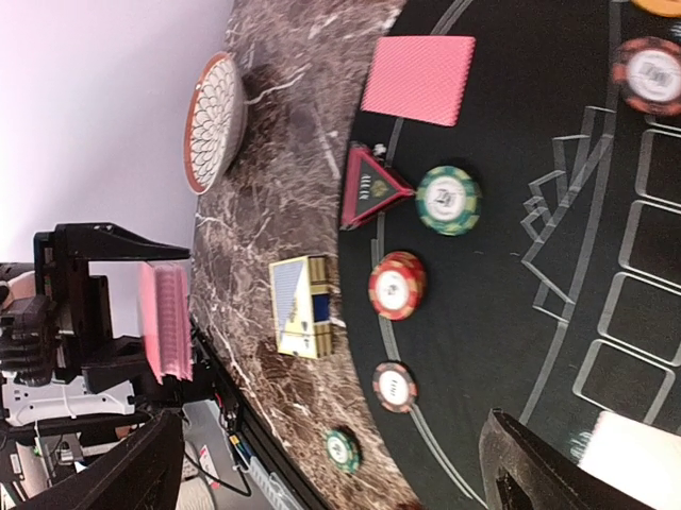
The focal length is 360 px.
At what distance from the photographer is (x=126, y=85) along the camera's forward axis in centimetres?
49.5

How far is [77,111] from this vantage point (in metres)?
0.462

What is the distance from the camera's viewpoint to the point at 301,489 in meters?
0.372

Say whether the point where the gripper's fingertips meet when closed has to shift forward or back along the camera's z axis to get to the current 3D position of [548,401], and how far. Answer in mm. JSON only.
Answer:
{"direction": "forward", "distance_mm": 73}

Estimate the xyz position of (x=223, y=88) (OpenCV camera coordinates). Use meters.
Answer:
(-0.158, -0.248, 0.487)

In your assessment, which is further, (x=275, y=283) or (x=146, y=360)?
(x=275, y=283)

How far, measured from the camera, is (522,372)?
0.180 m

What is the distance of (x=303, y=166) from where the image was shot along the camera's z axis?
0.346m

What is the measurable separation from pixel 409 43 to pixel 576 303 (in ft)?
0.679

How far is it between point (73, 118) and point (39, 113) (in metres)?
0.062

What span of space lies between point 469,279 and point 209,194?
462mm

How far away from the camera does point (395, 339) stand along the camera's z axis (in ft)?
0.846

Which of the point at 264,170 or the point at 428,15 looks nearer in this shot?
the point at 428,15

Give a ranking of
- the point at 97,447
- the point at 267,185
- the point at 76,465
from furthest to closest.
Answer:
the point at 97,447
the point at 76,465
the point at 267,185

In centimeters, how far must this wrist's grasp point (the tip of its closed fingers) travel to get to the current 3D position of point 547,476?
5.8

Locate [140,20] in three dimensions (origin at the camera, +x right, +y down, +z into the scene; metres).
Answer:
(-0.316, -0.392, 0.463)

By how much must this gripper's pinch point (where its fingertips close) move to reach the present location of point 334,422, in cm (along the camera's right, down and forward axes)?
(0.3, 10.6, 22.7)

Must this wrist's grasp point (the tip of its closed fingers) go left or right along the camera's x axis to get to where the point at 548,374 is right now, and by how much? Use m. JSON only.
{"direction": "right", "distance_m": 0.119}

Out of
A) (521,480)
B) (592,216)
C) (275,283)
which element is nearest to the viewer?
(521,480)

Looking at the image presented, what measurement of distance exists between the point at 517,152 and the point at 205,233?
49.7 cm

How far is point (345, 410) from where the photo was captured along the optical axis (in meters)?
0.307

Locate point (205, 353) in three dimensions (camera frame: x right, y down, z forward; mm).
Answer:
(-208, 163, 570)

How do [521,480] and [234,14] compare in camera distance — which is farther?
[234,14]

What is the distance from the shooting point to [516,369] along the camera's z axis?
0.183 m

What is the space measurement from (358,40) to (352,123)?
0.079 metres

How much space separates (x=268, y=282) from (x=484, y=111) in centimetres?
29.2

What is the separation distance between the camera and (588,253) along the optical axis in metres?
0.151
